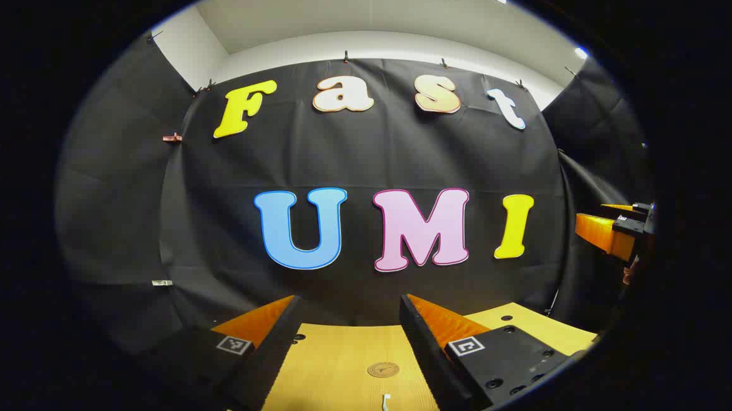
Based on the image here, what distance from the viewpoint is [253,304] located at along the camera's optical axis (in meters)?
0.634

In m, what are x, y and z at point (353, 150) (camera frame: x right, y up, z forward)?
(-0.043, 0.218, 0.676)

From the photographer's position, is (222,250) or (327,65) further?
(327,65)

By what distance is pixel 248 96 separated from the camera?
2.232 ft

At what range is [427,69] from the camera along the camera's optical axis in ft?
2.387

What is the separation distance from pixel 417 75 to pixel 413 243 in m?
0.831

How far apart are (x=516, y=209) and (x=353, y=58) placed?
3.480ft

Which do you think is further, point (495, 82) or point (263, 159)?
point (495, 82)

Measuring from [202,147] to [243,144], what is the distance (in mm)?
244

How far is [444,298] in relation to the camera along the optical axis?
674 mm

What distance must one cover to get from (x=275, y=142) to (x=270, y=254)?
18.29 inches

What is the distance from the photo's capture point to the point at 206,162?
632 millimetres

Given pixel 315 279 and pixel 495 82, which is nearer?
pixel 315 279

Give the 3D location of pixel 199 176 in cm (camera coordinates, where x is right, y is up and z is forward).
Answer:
(-69.4, 14.4, 62.4)

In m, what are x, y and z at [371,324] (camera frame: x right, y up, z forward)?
(0.034, -0.549, 0.686)

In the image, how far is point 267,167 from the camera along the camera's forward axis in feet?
2.131

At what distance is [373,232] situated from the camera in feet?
2.174

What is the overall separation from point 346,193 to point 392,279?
37.6 cm

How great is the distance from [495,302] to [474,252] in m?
0.365

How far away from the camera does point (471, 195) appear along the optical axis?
2.259 feet

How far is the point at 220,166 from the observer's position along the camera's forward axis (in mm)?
636
